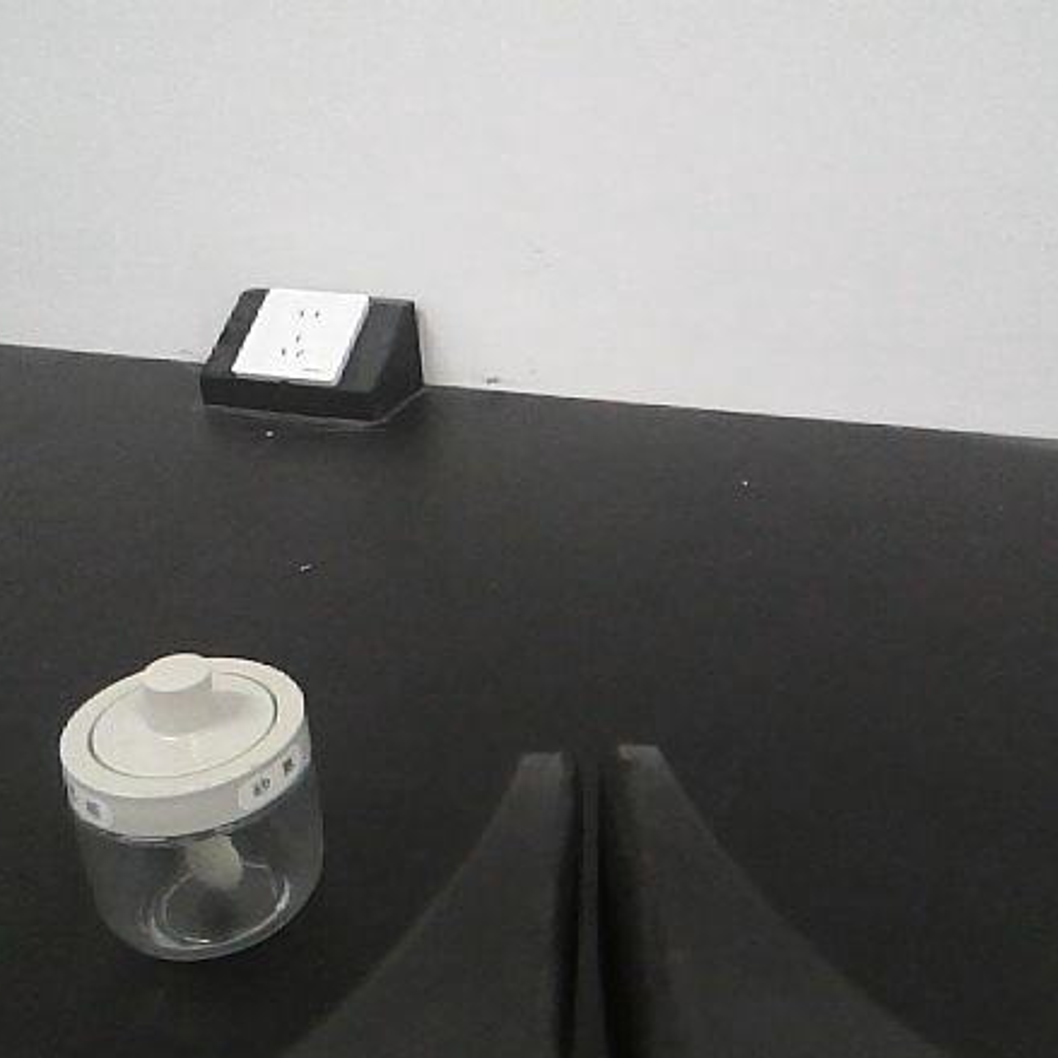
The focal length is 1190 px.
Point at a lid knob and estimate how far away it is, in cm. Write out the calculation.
Pixel: (179, 680)
Endpoints: (174, 656), (181, 733)
Size in pixels = sqrt((181 - 174)^2 + (733 - 656)^2) = 77 px
Real size ≈ 2.7 cm
Depth = focal length * real size / size in pixels = 1190 * 2.7 / 77 = 41.7 cm
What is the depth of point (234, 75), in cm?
88.2
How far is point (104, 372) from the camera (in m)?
0.992
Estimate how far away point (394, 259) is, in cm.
91.9
